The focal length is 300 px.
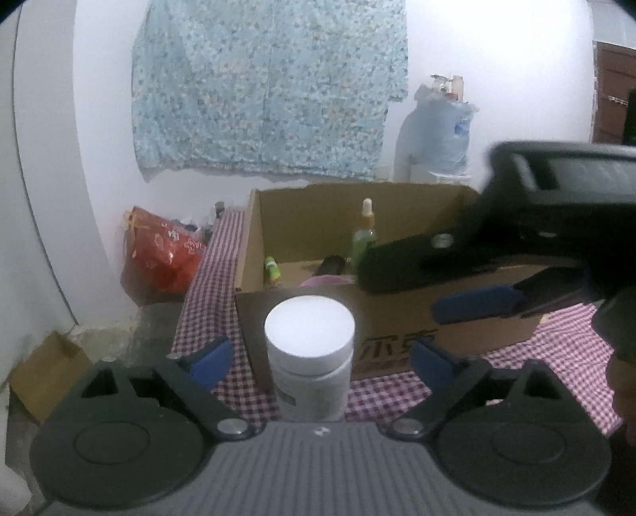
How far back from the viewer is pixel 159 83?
1032 millimetres

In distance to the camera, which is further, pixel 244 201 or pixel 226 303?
pixel 244 201

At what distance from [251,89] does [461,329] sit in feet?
4.550

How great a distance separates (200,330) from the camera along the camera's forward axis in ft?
1.074

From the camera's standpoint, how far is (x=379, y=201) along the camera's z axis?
0.409m

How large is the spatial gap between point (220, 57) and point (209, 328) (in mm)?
1330

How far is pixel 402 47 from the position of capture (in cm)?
121.1

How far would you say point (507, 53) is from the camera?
49.80 inches

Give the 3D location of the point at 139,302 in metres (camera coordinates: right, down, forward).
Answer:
(-0.744, 0.121, 1.063)

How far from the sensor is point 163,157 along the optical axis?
1231 mm

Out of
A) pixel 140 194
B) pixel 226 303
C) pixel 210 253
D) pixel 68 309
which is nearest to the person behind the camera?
pixel 226 303

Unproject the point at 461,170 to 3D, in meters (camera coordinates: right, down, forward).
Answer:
(0.777, -0.564, 1.439)

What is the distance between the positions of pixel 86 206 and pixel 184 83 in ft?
2.474

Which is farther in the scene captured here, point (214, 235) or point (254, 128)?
point (254, 128)

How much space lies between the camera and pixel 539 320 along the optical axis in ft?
0.906

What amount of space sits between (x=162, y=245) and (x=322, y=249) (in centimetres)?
75.6

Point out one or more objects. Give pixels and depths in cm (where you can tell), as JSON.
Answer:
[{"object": "white bottle", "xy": [309, 357]}, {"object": "checked counter", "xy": [382, 393], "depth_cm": 25.6}, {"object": "cardboard box", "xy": [398, 318], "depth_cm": 22.8}]

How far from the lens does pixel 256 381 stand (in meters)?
0.249
